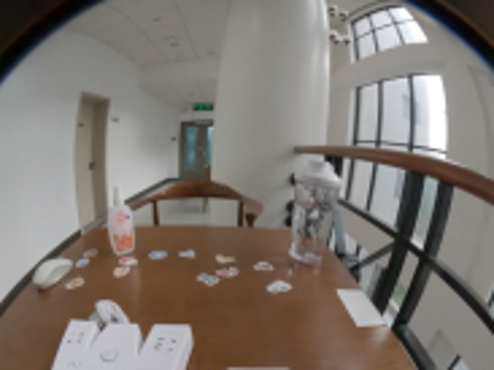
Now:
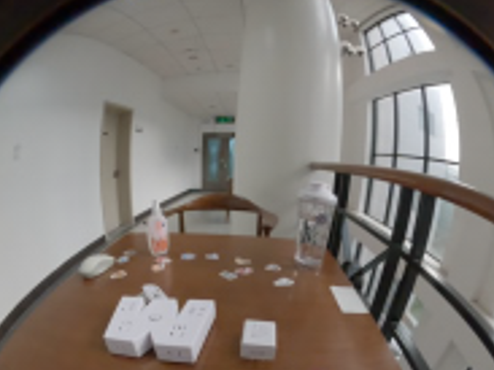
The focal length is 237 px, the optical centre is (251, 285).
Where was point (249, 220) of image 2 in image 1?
[229, 207]
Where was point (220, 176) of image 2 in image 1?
[197, 165]
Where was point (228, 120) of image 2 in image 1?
[206, 107]
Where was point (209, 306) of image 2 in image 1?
[183, 336]
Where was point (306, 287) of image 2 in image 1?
[306, 292]
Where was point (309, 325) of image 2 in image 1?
[319, 349]
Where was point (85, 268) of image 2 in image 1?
[38, 277]
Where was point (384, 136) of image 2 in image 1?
[367, 123]
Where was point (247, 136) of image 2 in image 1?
[226, 119]
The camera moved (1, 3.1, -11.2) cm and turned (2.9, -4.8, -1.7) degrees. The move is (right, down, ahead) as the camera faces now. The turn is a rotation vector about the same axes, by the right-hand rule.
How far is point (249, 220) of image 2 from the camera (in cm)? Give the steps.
In image 1: (229, 207)
Lens distortion: small
Corrected for the turn = (229, 207) rotated by (-2.9, 4.8, 1.7) degrees = (251, 220)
Shift in x = 251 − 249 = 2 px, too small to triangulate
Depth by eye ≈ 177.7 cm
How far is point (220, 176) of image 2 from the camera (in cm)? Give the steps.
In image 1: (197, 165)
Lens distortion: too large to triangulate
Depth by eye ≈ 702.5 cm
